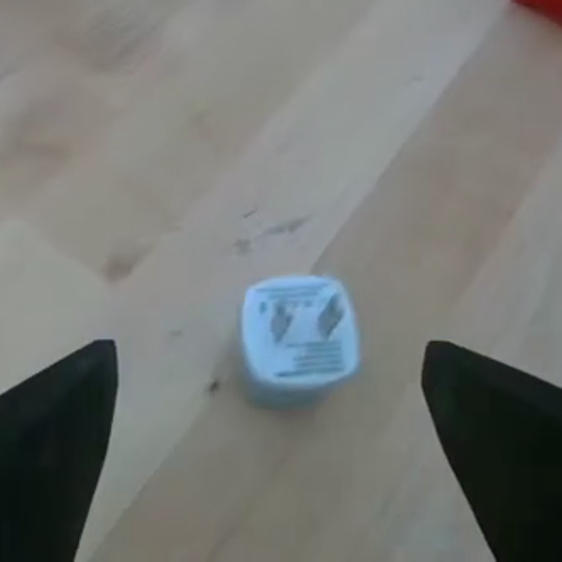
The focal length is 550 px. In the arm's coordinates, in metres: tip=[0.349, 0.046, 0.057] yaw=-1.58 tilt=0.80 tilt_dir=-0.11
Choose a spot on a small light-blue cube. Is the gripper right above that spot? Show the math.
Small light-blue cube: at (297, 341)
Spot straight below the gripper: (232, 415)
Error right in the image ≈ 0.013 m
Error up in the image ≈ 0.012 m
Image right, in the arm's axes = (cos(yaw), sin(yaw)) = (cos(-1.58), sin(-1.58)) = (-0.009, -1.000)
Image up, in the arm's axes = (-sin(yaw), cos(yaw)) = (1.000, -0.009)
Move = error right × image right + error up × image up = 0.013 × (-0.009, -1.000) + 0.012 × (1.000, -0.009) = (0.012, -0.013) m
Goal = tip + move = (0.349, 0.046) + (0.012, -0.013) = (0.361, 0.033) m
Distance to move = √(0.012² + (-0.013)²) = 0.018 m
Lined up (within 0.02 m)? 0.018 < 0.02, so yes
